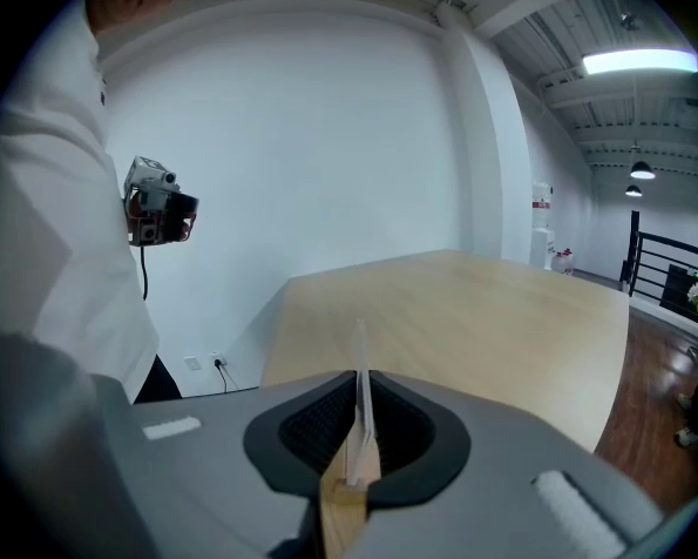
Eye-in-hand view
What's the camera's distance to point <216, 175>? 69.1 centimetres
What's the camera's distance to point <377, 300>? 51.3 centimetres
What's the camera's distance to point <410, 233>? 99.2 centimetres
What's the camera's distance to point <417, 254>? 103.0 centimetres
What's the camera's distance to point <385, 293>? 55.5 centimetres
